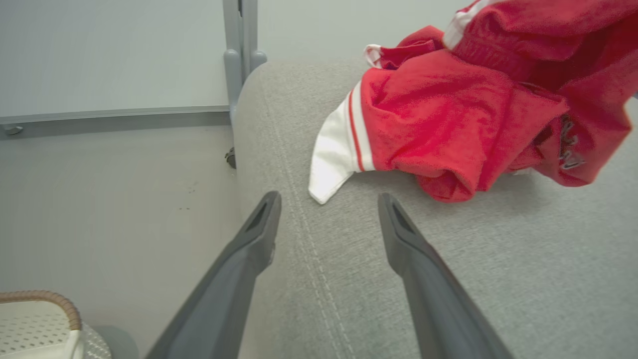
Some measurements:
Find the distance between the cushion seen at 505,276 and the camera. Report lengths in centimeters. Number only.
15.8

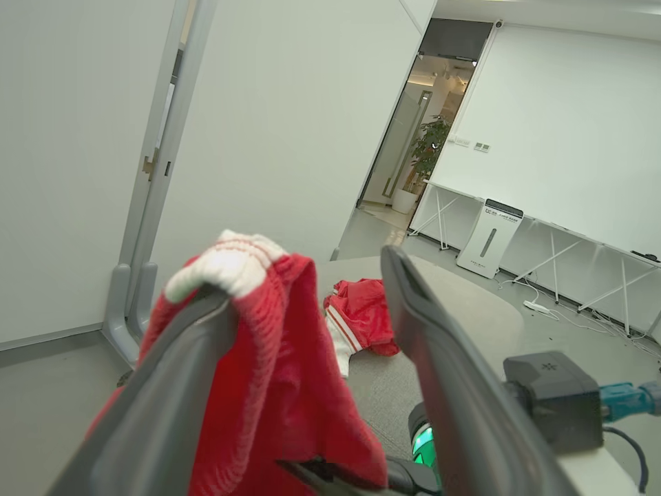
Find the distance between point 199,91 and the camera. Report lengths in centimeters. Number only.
72.6

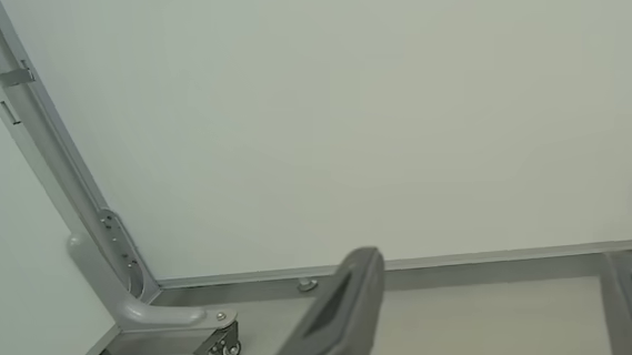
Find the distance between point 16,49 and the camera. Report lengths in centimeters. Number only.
96.9

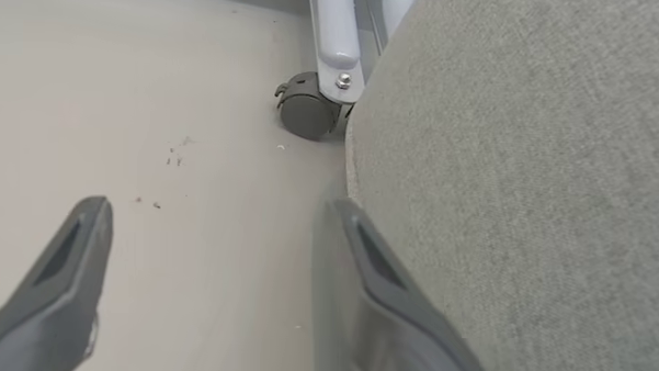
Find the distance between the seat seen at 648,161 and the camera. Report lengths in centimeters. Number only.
16.0

